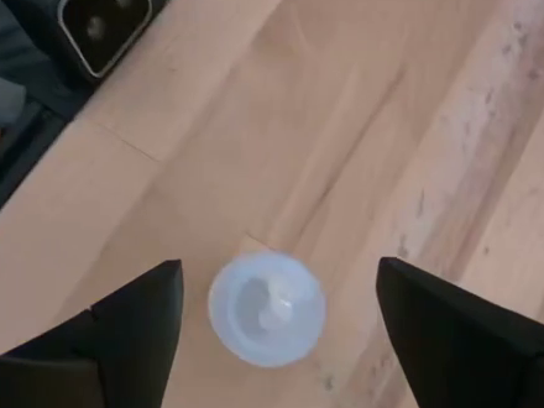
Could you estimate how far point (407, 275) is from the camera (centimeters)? Around 9.4 cm
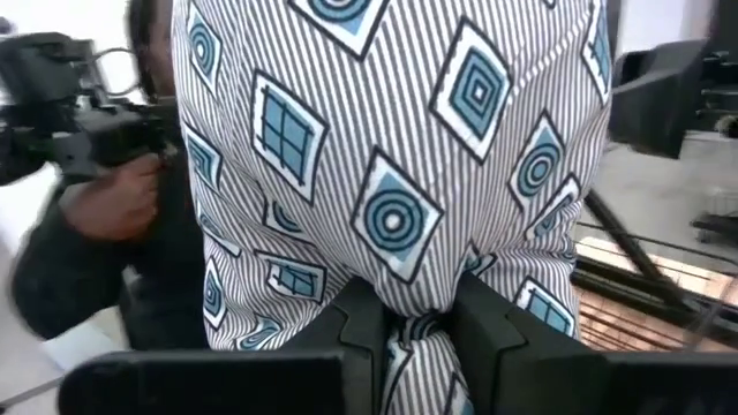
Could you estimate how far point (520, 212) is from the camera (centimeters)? Around 8.1 cm
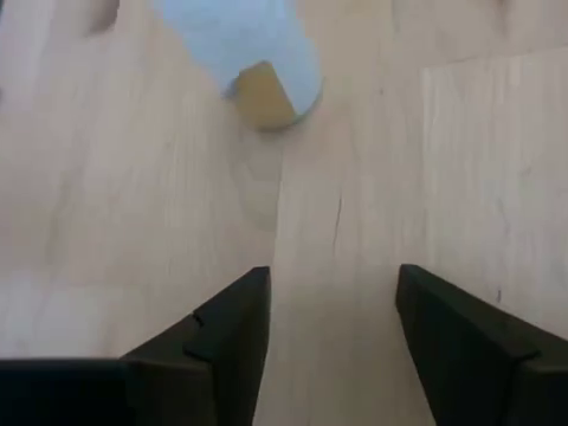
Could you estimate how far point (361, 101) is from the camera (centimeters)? Around 13.8 cm
